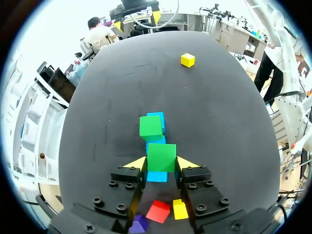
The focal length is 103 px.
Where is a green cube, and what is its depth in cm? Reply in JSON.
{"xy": [161, 155], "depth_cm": 10.7}
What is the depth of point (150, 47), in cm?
35.4
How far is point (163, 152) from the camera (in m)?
0.108
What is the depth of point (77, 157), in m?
0.188
